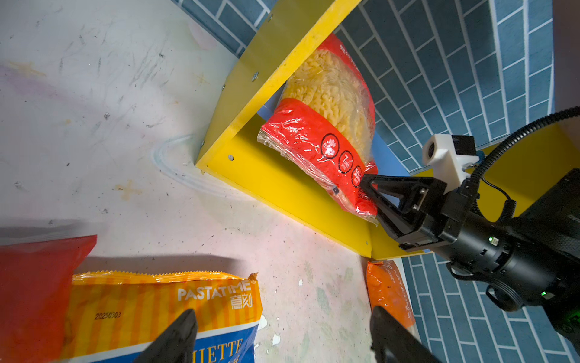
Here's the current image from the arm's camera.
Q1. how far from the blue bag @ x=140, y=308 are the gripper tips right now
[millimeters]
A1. 152 millimeters.

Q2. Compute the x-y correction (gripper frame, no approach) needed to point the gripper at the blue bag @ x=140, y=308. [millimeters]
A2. Left 121 millimeters and down 71 millimeters.

